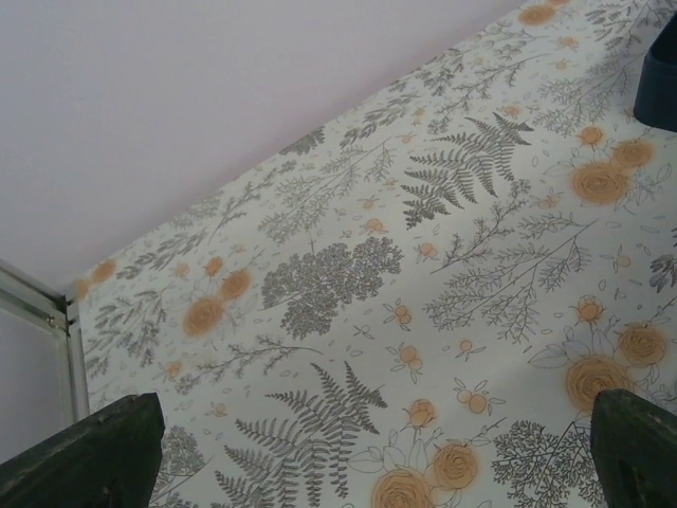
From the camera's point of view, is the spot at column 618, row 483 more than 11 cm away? No.
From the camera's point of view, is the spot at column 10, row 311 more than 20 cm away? Yes.
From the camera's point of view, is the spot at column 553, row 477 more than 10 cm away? Yes.
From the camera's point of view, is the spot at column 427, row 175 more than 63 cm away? No.
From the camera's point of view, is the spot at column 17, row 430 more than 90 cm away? No.
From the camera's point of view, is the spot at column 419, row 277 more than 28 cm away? Yes.
